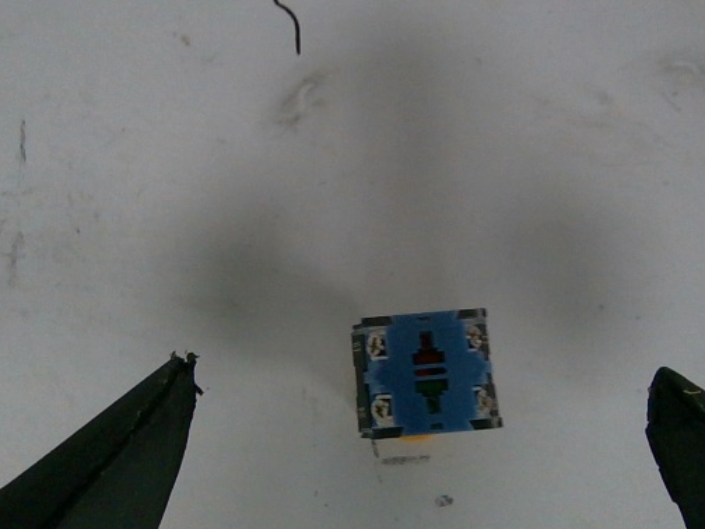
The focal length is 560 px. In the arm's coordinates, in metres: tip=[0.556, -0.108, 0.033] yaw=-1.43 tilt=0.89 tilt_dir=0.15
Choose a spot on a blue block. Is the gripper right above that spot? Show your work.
Blue block: pixel (427, 372)
Going straight down, the gripper lands at: (399, 385)
Offset right in the picture ≈ 0.007 m
Offset up in the picture ≈ 0.003 m
Picture right, in the arm's axes = (cos(yaw), sin(yaw)) = (cos(-1.43), sin(-1.43)) = (0.140, -0.990)
Picture up, in the arm's axes = (-sin(yaw), cos(yaw)) = (0.990, 0.140)
Move = offset right · picture right + offset up · picture up = 0.007 · (0.140, -0.990) + 0.003 · (0.990, 0.140) = (0.004, -0.007) m
New position = tip + move = (0.556, -0.108) + (0.004, -0.007) = (0.560, -0.115) m
Distance to move = √(0.004² + (-0.007)²) = 0.008 m
Lined up (within 0.02 m)? 0.008 < 0.02, so yes
